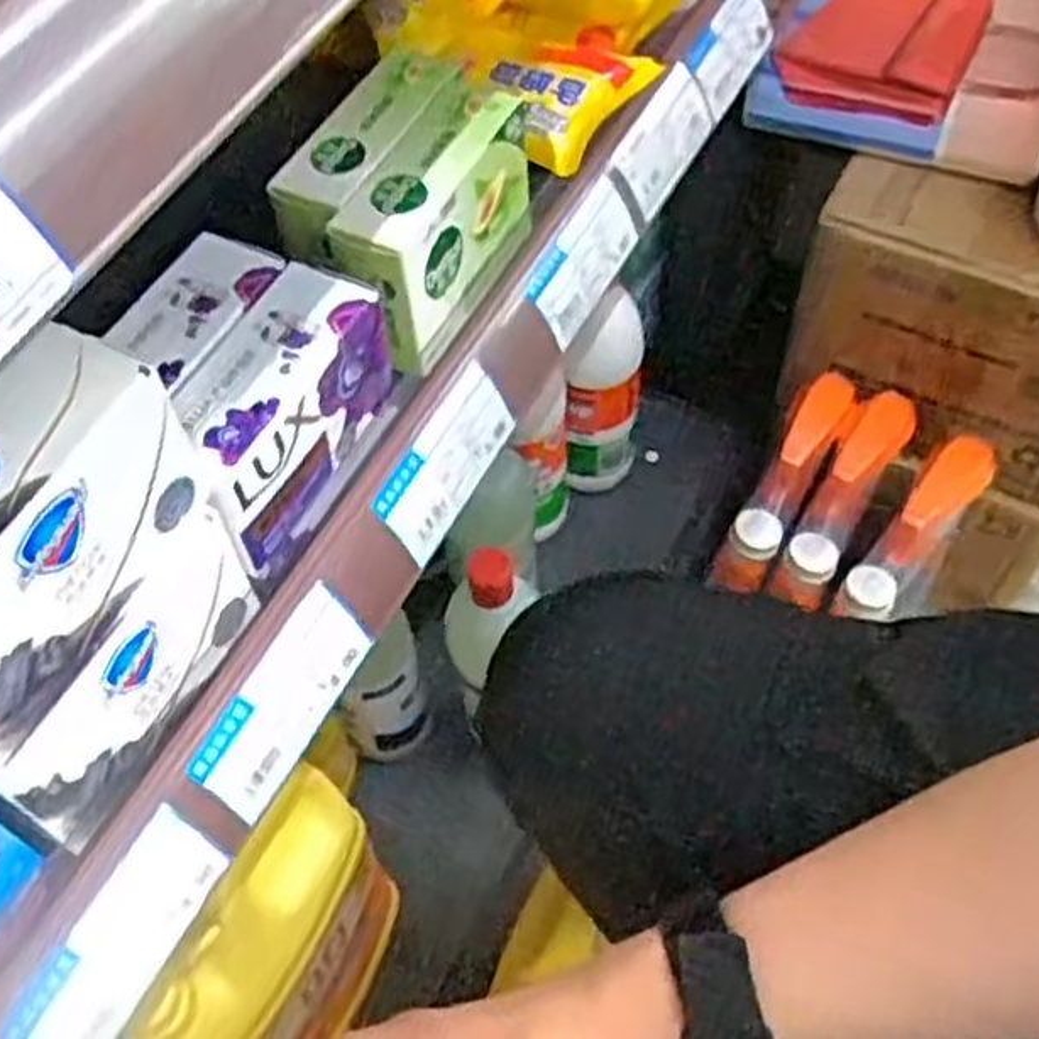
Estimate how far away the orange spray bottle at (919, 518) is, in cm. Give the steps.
Edge pixels: (985, 440), (857, 618)
Real size ≈ 14.0 cm
Apparent size = √((985 − 857)² + (618 − 440)²) = 219 px
Focal length ≈ 1130 px
Depth = focal length × real size / apparent size = 1130 × 14.0 / 219 = 72.2 cm
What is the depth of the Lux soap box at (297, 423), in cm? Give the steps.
Edge pixels: (378, 293), (220, 498)
Real size ≈ 8.9 cm
Apparent size = √((378 − 220)² + (498 − 293)²) = 259 px
Depth = focal length × real size / apparent size = 1130 × 8.9 / 259 = 38.8 cm
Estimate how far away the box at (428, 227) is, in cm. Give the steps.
Edge pixels: (484, 83), (409, 374)
Real size ≈ 11.5 cm
Apparent size = √((484 − 409)² + (374 − 83)²) = 301 px
Depth = focal length × real size / apparent size = 1130 × 11.5 / 301 = 43.2 cm
